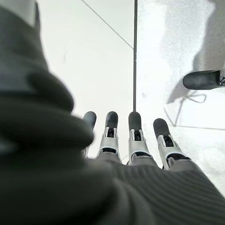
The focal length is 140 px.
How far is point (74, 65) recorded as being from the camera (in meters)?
0.284

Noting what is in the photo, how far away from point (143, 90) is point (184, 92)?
15.6 centimetres

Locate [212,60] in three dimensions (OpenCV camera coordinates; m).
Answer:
(0.342, -0.177, 0.485)

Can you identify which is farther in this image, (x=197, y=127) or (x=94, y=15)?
(x=197, y=127)

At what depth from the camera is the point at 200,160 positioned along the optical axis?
516 mm

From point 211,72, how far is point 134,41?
299mm

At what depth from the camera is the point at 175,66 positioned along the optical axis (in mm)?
537

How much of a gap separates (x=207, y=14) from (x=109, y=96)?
45.1 centimetres

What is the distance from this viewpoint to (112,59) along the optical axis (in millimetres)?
408

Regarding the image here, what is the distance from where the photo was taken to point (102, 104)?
368mm

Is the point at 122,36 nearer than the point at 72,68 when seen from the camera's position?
No

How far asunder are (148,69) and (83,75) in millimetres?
359

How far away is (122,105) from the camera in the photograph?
47.3 cm

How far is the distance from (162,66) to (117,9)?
0.260 meters

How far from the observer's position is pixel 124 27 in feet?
1.512

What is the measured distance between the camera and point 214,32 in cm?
47.8

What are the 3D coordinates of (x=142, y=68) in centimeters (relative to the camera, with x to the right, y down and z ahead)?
(12.5, -18.6, 59.2)

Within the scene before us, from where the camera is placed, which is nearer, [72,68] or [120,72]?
[72,68]

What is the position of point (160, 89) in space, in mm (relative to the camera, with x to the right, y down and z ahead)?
(194, -95, 564)

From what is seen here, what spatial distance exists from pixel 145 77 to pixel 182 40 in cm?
18.2

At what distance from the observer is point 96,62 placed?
0.346 metres
